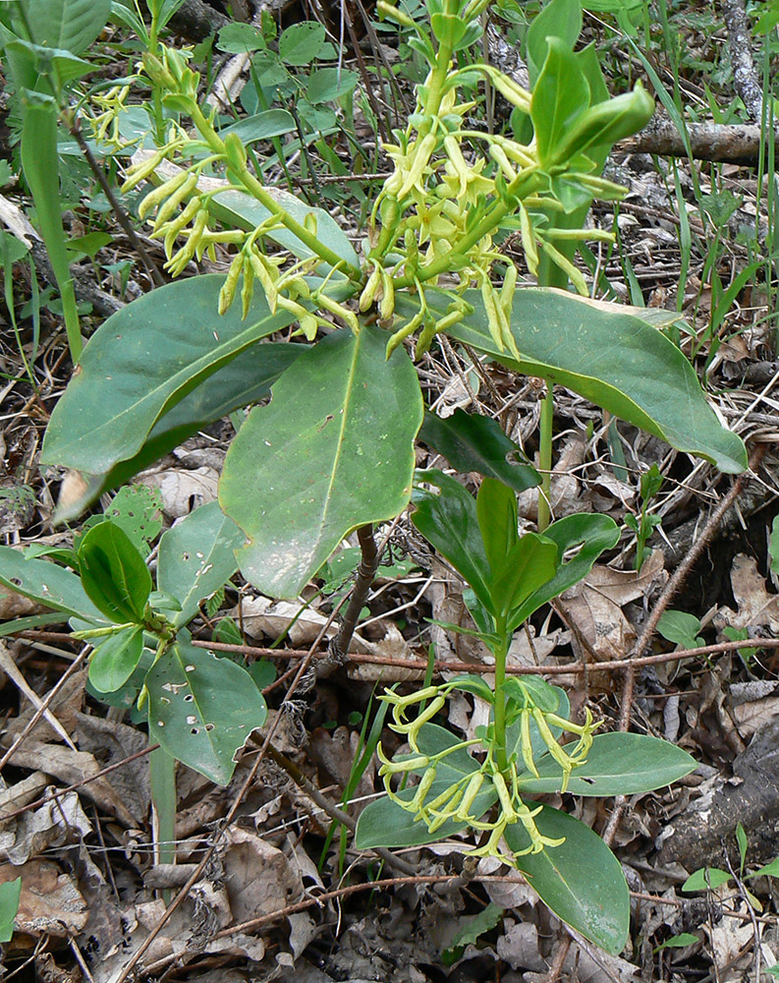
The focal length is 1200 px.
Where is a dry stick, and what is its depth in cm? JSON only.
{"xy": [656, 618], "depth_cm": 38.2}
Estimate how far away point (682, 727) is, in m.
0.394
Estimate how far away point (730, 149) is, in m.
0.476
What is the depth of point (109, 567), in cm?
28.5
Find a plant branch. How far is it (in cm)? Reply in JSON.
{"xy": [358, 591], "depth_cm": 30.5}
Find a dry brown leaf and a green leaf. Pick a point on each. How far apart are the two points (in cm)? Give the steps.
Dry brown leaf: at (607, 607), depth ≈ 40.8 cm
Green leaf: at (610, 368), depth ≈ 26.8 cm
Gap across the image ≈ 7.1 cm
Depth gap = 40.8 − 26.8 = 14.0 cm
Total distance = √(gap across the image² + depth gap²) = √(7.1² + 14.0²) = 15.7 cm
